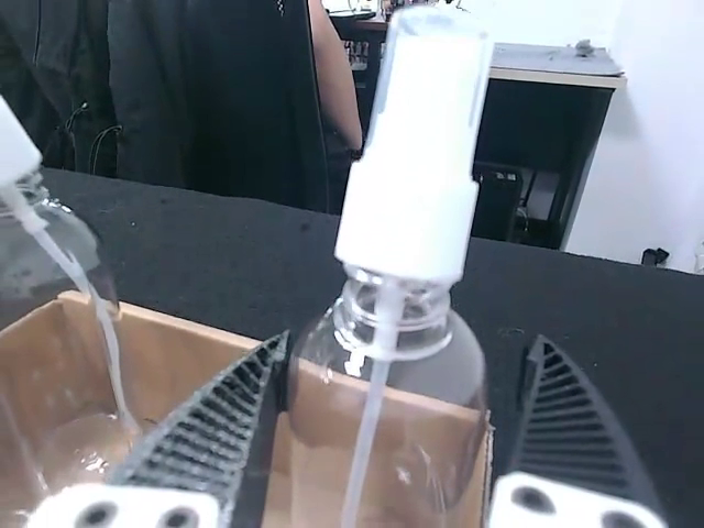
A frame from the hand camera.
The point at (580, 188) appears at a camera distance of 5.2 feet.
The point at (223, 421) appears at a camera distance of 0.3 feet.
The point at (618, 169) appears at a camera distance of 4.9 feet.
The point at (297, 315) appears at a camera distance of 0.8 feet.
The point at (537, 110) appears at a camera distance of 5.2 feet.
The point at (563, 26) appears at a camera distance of 5.5 feet.
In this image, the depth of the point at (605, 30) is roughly 5.4 feet.
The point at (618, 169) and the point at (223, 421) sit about 5.4 feet from each other.
